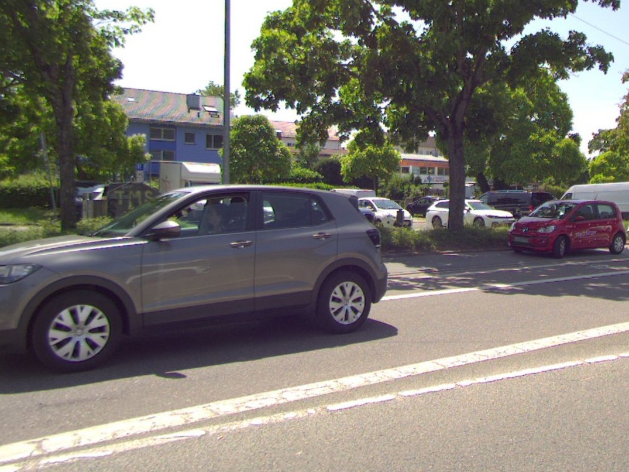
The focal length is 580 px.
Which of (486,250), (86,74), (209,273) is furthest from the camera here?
(86,74)

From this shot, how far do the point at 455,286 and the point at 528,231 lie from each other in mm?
6378

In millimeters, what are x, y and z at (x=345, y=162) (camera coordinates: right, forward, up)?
(2372, 43126, 5277)

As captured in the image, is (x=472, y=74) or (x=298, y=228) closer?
(x=298, y=228)

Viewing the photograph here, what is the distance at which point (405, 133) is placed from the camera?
18.3 m

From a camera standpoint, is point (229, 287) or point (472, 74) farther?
point (472, 74)

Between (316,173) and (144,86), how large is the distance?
59.8 feet

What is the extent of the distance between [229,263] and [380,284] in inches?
68.7

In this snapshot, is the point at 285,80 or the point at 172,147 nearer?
the point at 285,80

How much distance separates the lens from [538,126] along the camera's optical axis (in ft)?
147

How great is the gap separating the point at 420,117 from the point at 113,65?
28.9 feet

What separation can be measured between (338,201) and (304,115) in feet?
42.5

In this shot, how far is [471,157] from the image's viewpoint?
149ft

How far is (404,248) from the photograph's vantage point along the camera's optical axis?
21.5 feet

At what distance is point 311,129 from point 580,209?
965cm

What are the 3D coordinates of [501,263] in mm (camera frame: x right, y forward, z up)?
(4217, 12653, -598)

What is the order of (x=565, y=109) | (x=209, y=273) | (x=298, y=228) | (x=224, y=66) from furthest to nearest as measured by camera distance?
(x=565, y=109)
(x=224, y=66)
(x=298, y=228)
(x=209, y=273)

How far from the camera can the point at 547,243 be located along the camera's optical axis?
565 inches

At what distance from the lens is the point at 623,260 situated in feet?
41.2

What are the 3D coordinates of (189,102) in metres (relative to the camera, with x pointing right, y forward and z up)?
(-11.00, 52.90, 11.53)

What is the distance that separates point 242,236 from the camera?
5.74 m

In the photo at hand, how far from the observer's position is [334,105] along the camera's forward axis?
58.3ft

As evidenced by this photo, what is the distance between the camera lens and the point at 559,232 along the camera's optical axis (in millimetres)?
14407
